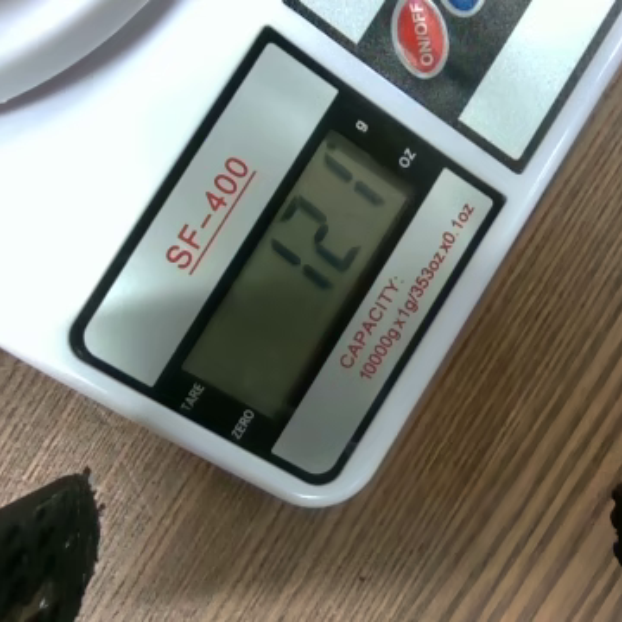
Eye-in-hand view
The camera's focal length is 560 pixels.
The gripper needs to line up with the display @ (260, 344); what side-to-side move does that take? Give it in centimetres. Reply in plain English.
The left-right offset of the display @ (260, 344) with respect to the end effector is 2.0 centimetres left.
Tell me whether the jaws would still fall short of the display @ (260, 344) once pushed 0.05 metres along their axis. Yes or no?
No.
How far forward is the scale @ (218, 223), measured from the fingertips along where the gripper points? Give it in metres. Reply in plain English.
Counting only the direction the gripper points, the scale @ (218, 223) is ahead of the jaw tips by 0.027 metres.
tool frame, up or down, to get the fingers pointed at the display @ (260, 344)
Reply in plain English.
In the tool frame, pointing straight at the display @ (260, 344) requires the gripper to move up.
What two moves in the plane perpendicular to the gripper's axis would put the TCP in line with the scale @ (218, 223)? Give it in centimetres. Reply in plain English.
The in-plane displacement from the gripper axis to the scale @ (218, 223) amounts to 2.7 centimetres left and 4.2 centimetres up.
